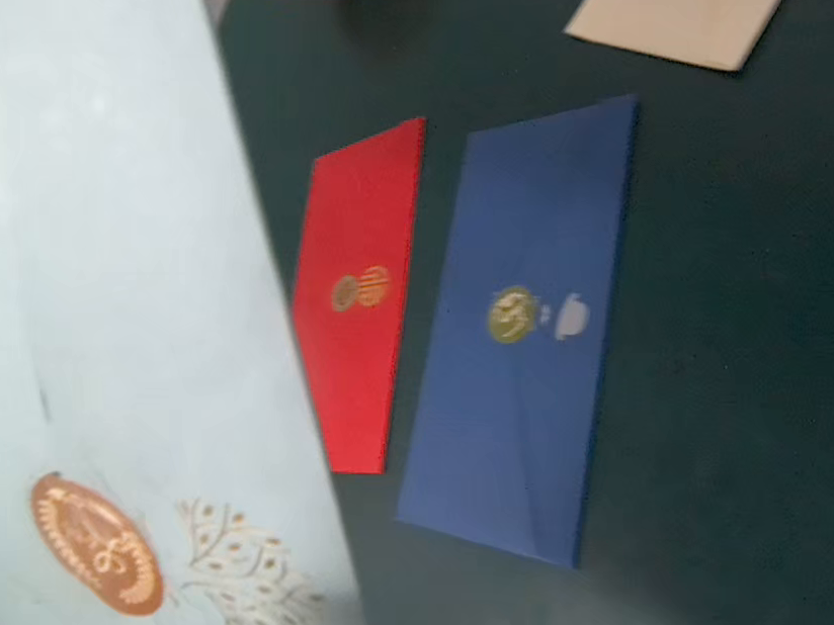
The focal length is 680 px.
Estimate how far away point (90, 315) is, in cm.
10.2
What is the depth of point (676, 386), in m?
0.294
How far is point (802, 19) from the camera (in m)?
0.304
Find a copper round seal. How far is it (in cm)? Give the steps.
Pixel: (95, 541)
Opposite edges: (34, 485), (161, 601)
Size in the image = √((161 - 34)² + (601 - 485)²) = 172 px
Actual size ≈ 3.2 cm
Depth = focal length × actual size / size in the image = 680 × 3.2 / 172 = 12.7 cm
